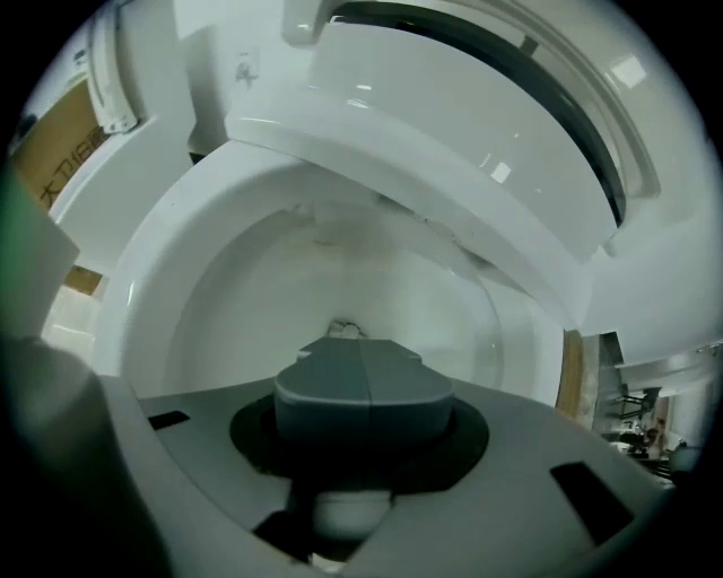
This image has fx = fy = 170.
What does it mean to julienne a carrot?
Cut it into thin matchsticks
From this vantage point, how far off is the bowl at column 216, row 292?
5 in
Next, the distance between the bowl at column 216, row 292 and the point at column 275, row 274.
3 in
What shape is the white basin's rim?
Rounded, roughly oval
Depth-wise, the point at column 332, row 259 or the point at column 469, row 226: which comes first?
the point at column 469, row 226
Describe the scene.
A fisheye view looks down into a white toilet bowl with its seat and lid raised. A grey gripper sits at the bottom of the view. A brown cardboard box with dark writing is at the left, and a cluttered area shows at the right.
